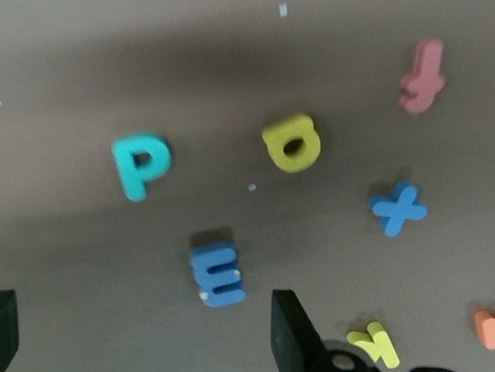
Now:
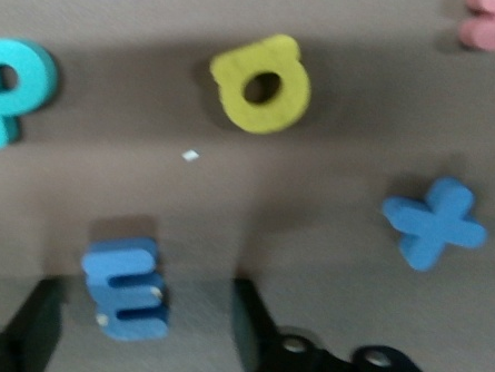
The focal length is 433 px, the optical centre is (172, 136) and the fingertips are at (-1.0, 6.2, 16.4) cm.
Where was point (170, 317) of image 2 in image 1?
[244, 287]
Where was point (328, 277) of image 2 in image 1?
[339, 249]
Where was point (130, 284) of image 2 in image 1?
[221, 270]
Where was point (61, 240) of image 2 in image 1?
[176, 248]
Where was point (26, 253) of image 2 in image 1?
[154, 259]
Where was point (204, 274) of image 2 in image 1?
[264, 257]
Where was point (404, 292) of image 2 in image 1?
[384, 251]
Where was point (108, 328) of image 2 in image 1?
[207, 300]
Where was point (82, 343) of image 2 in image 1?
[190, 313]
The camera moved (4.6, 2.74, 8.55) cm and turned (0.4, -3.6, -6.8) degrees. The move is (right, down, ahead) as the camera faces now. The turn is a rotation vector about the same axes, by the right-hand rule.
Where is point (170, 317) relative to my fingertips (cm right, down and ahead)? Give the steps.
In image 1: (244, 287)
Lens distortion: small
Without the rotation = (244, 287) rotated by (-0.4, 3.6, 6.8) degrees = (254, 301)
Disparity in x = 254 − 170 = 84 px
Pixels from centre = 254 − 172 = 82 px
Depth = (focal length × move right − pixels from centre × move ahead) / disparity = (433 × 4.6 − 82 × 8.55) / 84 = (1991.8 − 701.1) / 84 = 1290.7 / 84 = 15.4 cm
Right of the camera = (x − centre x) × depth / focal length = (170 − 172) × 15.4 / 433 = -0.1 cm
Down from the camera = (y − centre y) × depth / focal length = (317 − 136) × 15.4 / 433 = 6.4 cm
Offset = (right, down, depth) − fingertips = (-0.1, 6.4, 15.4) − (-1.0, 6.2, 16.4) = (0.9, 0.2, -1.0) cm
Between the fingers? yes
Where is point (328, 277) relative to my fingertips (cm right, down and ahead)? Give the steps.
In image 1: (339, 249)
Lens distortion: small
Without the rotation = (339, 249) rotated by (-0.4, 3.6, 6.8) degrees = (356, 276)
Disparity in x = 356 − 328 = 28 px
Pixels from centre = 356 − 172 = 184 px
Depth = (focal length × move right − pixels from centre × move ahead) / disparity = (433 × 4.6 − 184 × 8.55) / 28 = (1991.8 − 1573.2) / 28 = 418.6 / 28 = 15.0 cm
Right of the camera = (x − centre x) × depth / focal length = (328 − 172) × 15.0 / 433 = 5.4 cm
Down from the camera = (y − centre y) × depth / focal length = (277 − 136) × 15.0 / 433 = 4.9 cm
Offset = (right, down, depth) − fingertips = (5.4, 4.9, 15.0) − (-1.0, 6.2, 16.4) = (6.4, -1.3, -1.4) cm
Between the fingers? no
